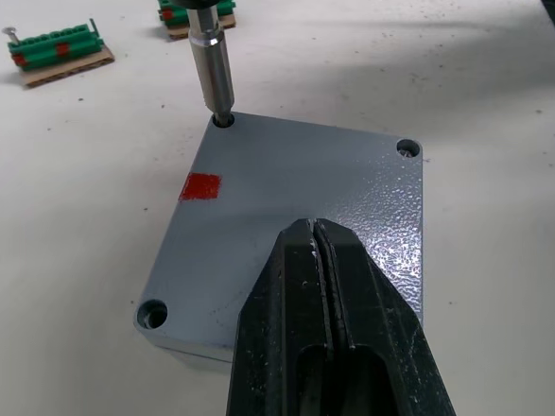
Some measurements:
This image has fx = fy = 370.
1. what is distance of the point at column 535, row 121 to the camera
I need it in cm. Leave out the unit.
20.7
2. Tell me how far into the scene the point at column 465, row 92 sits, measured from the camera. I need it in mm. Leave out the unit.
217
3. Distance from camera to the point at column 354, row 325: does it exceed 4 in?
No
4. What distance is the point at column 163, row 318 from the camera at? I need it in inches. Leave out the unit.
3.8
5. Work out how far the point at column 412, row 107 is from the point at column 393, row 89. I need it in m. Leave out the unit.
0.017
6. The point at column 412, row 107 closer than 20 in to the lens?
Yes
